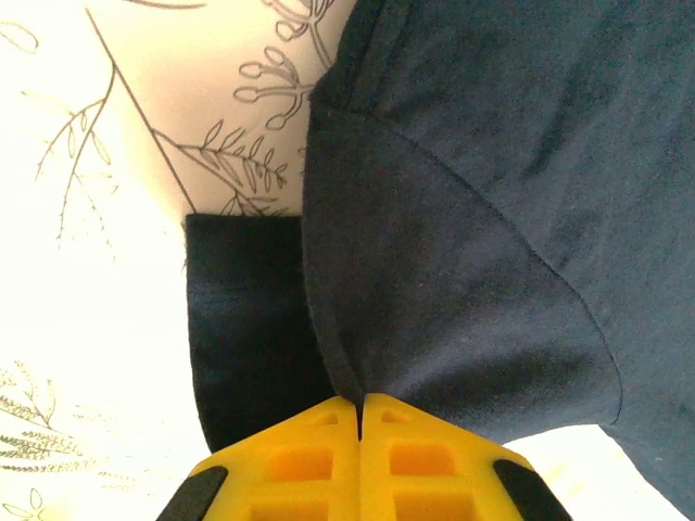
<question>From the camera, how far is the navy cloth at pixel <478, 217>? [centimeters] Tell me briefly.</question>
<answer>12.7 centimetres or so.</answer>
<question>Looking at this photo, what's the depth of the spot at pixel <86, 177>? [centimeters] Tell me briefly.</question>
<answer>I'd estimate 9.4 centimetres.</answer>
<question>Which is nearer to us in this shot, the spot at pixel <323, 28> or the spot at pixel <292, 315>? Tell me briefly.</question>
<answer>The spot at pixel <323, 28> is in front.</answer>
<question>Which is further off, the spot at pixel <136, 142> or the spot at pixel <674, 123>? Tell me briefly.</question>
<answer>Farther: the spot at pixel <674, 123></answer>
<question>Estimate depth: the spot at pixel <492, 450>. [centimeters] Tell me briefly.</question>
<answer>Roughly 6.7 centimetres from the viewpoint.</answer>
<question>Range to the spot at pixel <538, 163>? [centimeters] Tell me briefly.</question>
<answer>It's roughly 12.7 centimetres from the lens.</answer>
